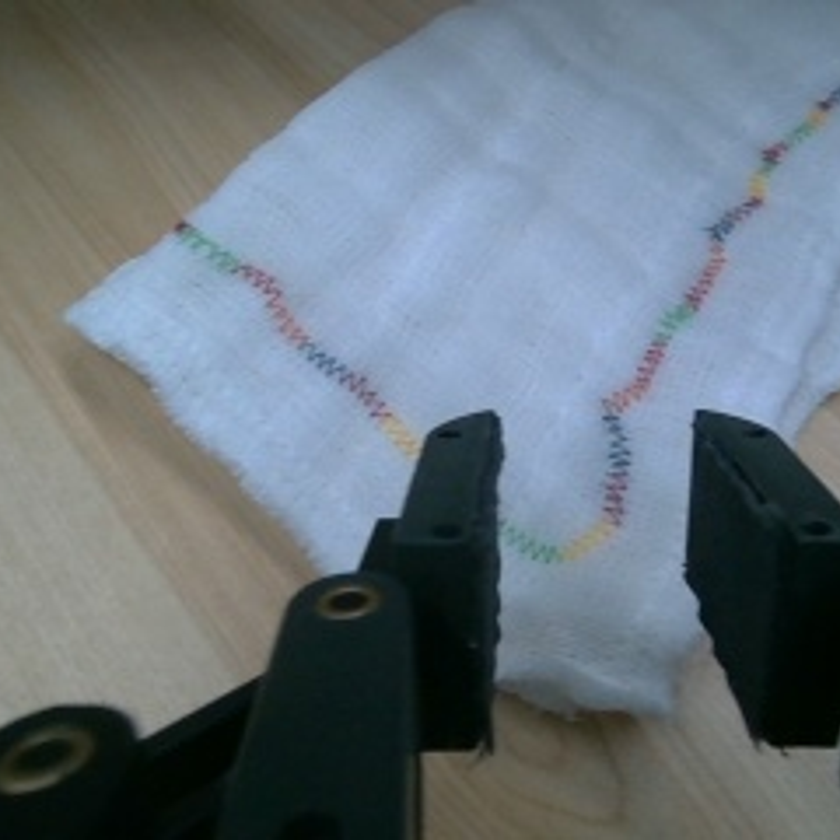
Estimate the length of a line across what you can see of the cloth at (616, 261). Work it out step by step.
True size ≈ 15.0 cm
Endpoints: (333, 88), (829, 391)
Apparent size = sqrt((829 - 333)^2 + (391 - 88)^2) = 581 px
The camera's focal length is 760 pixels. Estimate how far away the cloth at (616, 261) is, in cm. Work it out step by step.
Distance = focal length * true size / apparent size = 760 * 15.0 / 581 = 19.6 cm
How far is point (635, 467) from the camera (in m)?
0.164
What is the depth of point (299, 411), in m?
0.163
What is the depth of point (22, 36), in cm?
20.8
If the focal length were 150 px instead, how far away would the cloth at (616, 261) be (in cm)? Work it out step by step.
Distance = focal length * true size / apparent size = 150 * 15.0 / 581 = 3.9 cm
